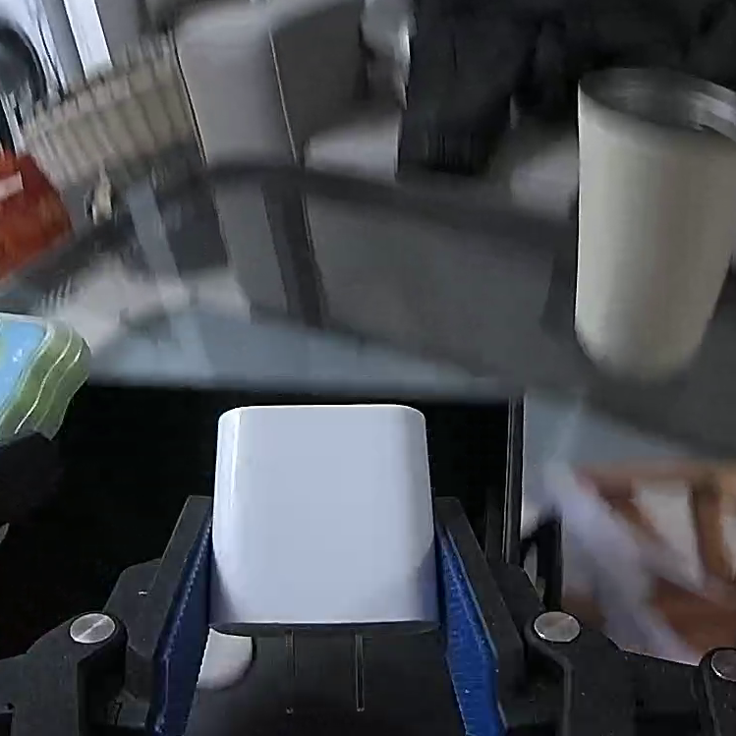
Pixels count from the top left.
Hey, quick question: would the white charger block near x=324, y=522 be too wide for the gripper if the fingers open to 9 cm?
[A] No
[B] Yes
A
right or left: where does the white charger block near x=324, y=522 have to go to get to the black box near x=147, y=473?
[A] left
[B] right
A
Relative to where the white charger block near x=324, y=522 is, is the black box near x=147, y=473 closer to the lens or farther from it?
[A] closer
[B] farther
B
